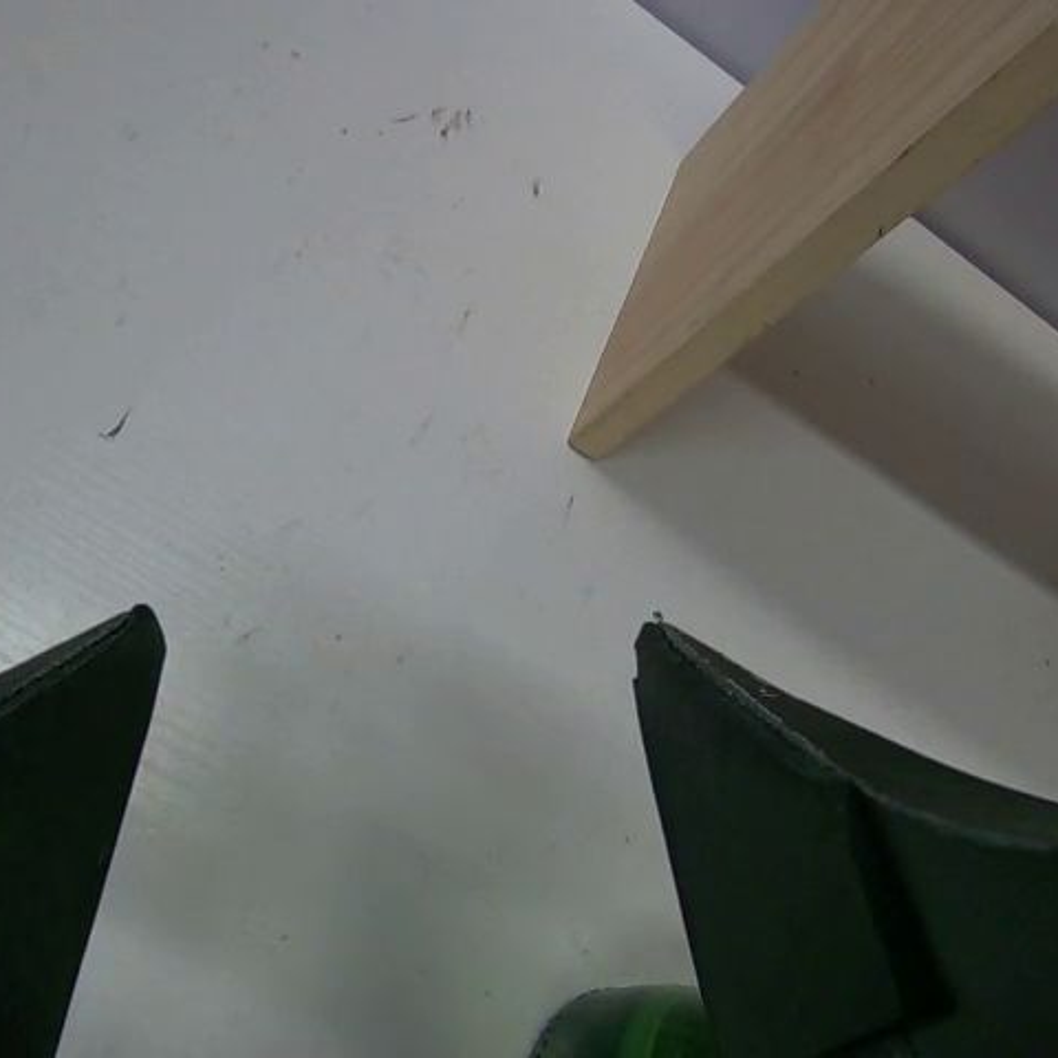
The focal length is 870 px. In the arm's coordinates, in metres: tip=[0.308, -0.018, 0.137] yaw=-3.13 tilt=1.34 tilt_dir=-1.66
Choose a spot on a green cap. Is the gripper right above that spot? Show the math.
Green cap: at (620, 1026)
Spot straight below the gripper: (241, 755)
Gap right in the picture: about 0.100 m
Gap up in the picture: about -0.069 m
Picture right, in the arm's axes = (cos(yaw), sin(yaw)) = (cos(-3.13), sin(-3.13)) = (-1.000, -0.012)
Picture up, in the arm's axes = (-sin(yaw), cos(yaw)) = (0.012, -1.000)
Move = gap right * picture right + gap up * picture up = 0.100 * (-1.000, -0.012) + (-0.069) * (0.012, -1.000) = (-0.101, 0.068) m
Target = tip + move = (0.308, -0.018) + (-0.101, 0.068) = (0.207, 0.050) m
Length of the move = sqrt((-0.101)^2 + 0.068^2) = 0.122 m
Lined up (within 0.02 m)? 0.122 >= 0.02, so no
